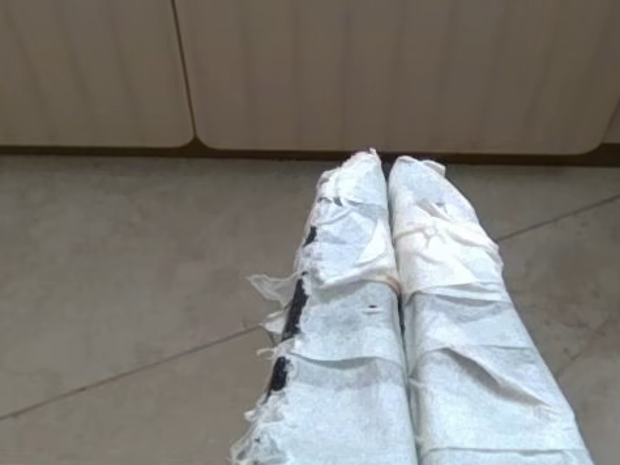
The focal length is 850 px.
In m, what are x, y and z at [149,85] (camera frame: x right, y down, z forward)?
(-0.158, -0.145, 0.844)

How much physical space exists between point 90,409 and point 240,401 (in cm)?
14.2

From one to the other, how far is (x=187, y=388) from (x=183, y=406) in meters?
0.019

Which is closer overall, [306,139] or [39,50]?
[39,50]

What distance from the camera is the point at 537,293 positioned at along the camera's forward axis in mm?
876

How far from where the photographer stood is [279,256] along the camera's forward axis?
2.962ft

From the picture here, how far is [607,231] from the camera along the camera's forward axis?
3.025 feet

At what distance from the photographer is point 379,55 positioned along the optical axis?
802 millimetres

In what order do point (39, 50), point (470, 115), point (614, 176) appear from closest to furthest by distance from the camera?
point (39, 50), point (470, 115), point (614, 176)

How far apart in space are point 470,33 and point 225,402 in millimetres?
413

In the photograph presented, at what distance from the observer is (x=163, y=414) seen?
80.0 centimetres

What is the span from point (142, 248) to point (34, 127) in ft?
0.563

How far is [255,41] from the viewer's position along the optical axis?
31.08 inches

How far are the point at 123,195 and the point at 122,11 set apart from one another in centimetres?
25.2

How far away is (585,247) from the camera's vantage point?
0.908 m

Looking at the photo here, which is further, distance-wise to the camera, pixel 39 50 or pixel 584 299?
pixel 584 299

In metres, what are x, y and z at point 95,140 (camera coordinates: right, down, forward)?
(-0.230, -0.099, 0.917)

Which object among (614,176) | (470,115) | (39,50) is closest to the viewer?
(39,50)

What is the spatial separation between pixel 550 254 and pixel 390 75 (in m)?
0.262

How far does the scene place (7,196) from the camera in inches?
37.52

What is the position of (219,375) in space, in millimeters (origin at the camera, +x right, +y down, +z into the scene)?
(-87, 139, 825)

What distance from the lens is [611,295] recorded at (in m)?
0.873

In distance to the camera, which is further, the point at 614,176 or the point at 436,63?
the point at 614,176
